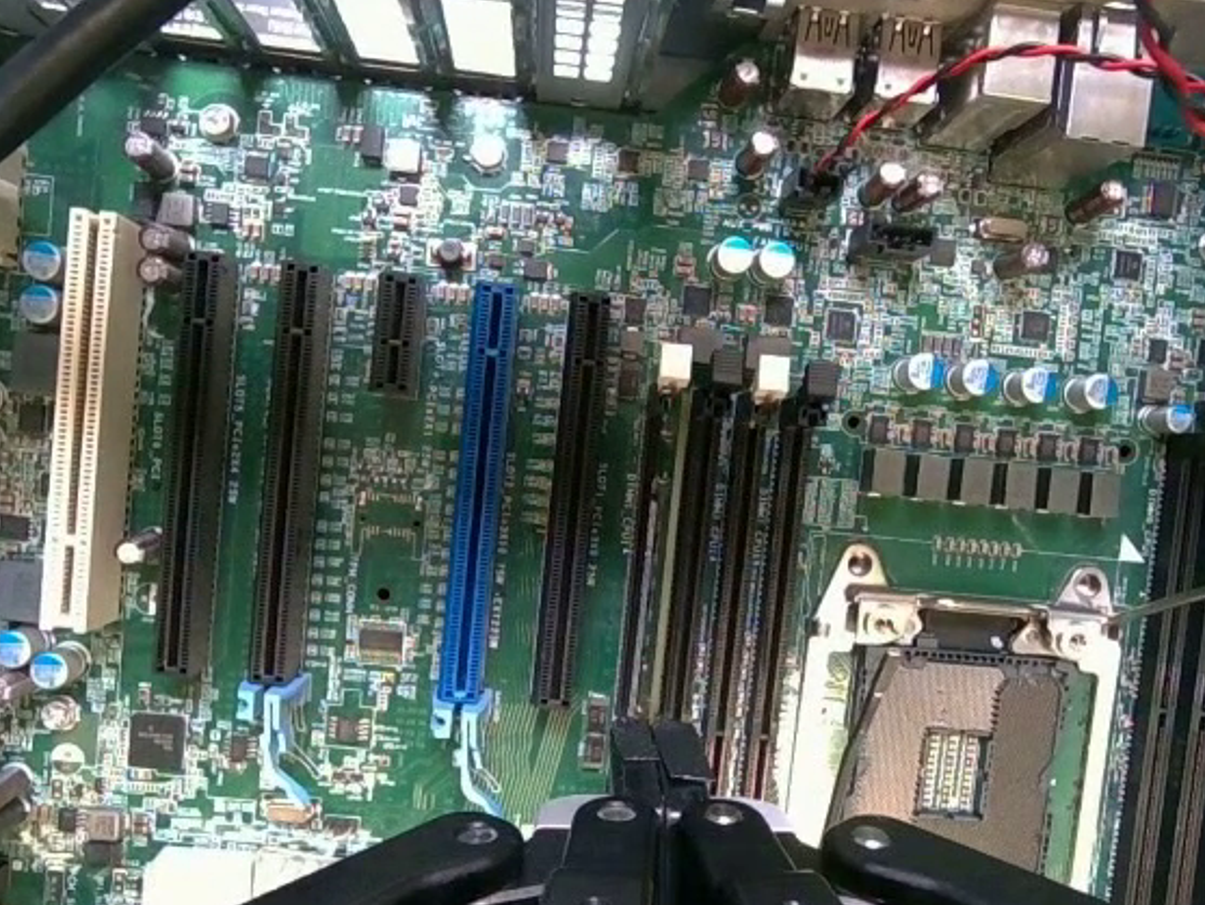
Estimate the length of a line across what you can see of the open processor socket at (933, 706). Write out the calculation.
Physical size ~ 7.9 cm
Edges: (792, 688), (1110, 730)
Apparent size = sqrt((1110 - 792)**2 + (730 - 688)**2) = 321 px
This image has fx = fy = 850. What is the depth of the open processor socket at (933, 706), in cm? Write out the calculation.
Depth = focal length * physical size / apparent size = 850 * 7.9 / 321 = 20.9 cm
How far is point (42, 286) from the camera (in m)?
0.177
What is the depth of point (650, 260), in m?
0.192
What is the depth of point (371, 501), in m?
0.191
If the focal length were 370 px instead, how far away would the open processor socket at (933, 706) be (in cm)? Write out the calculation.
Depth = focal length * physical size / apparent size = 370 * 7.9 / 321 = 9.1 cm
